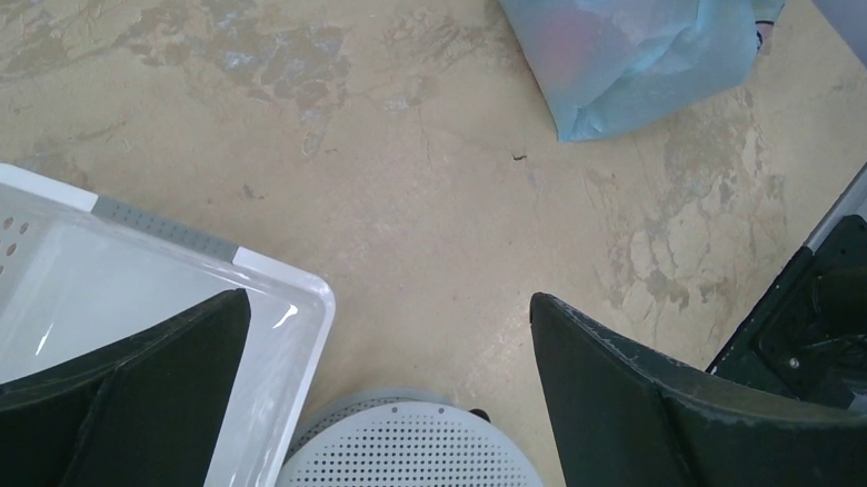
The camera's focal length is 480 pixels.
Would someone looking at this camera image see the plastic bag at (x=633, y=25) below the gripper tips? No.
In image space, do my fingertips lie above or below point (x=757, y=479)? In the photo, the fingertips are above point (x=757, y=479).
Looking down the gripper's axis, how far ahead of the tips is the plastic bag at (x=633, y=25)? The gripper's remaining advance to be level with the plastic bag at (x=633, y=25) is 254 millimetres.
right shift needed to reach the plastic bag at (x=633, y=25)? yes
